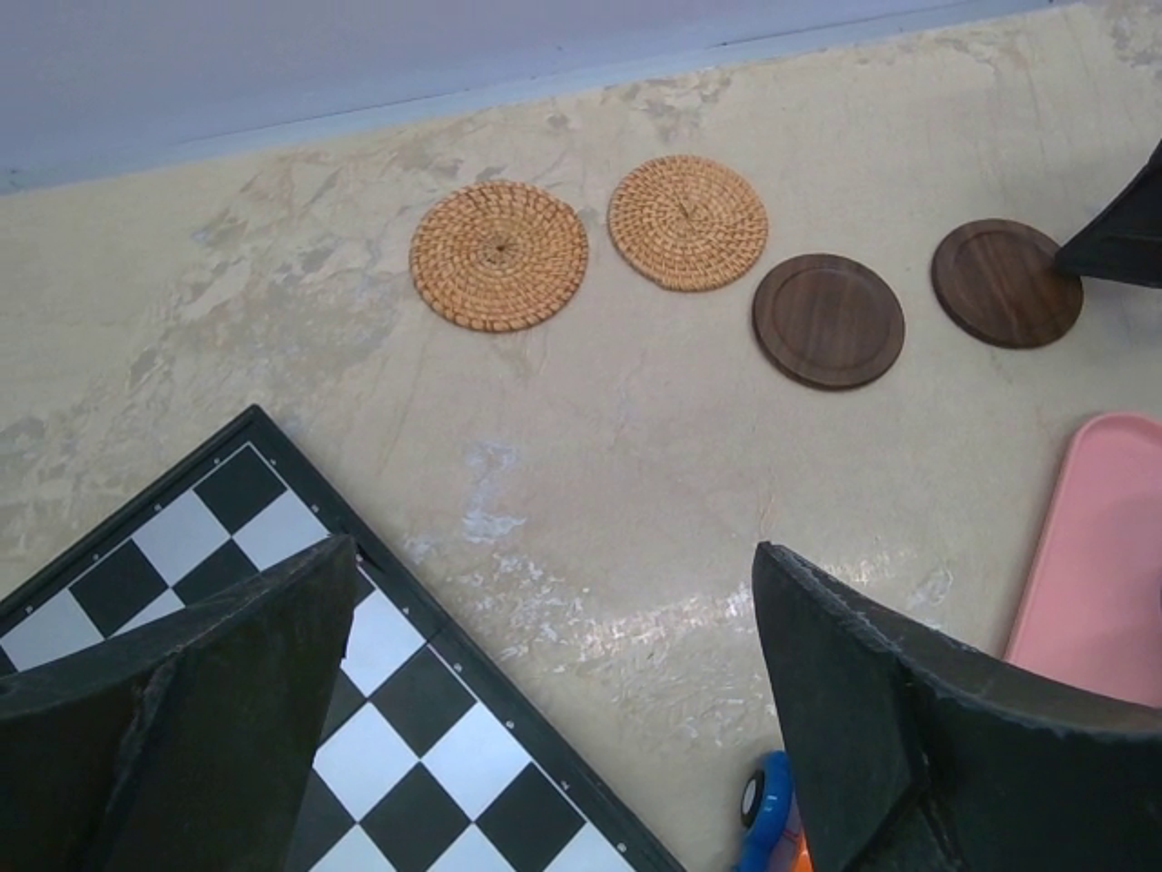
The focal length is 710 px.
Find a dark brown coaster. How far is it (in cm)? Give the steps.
Location: (828, 318)
Endpoints: (754, 321), (903, 321)
Apparent span = 903 - 754 = 149 px
Real span ≈ 8.8 cm
Distance = focal length · real span / apparent span = 710 · 8.8 / 149 = 41.9 cm
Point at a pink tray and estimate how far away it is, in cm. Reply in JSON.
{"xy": [1086, 631], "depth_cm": 35.7}
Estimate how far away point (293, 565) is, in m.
0.121
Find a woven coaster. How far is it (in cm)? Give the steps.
Location: (498, 249)
Endpoints: (423, 218), (572, 293)
Apparent span = √((572 - 423)² + (293 - 218)²) = 167 px
Real span ≈ 10.6 cm
Distance = focal length · real span / apparent span = 710 · 10.6 / 167 = 45.1 cm
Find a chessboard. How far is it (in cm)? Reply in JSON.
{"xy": [442, 772], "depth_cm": 31.2}
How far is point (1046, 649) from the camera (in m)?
0.353
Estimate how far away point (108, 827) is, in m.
0.070
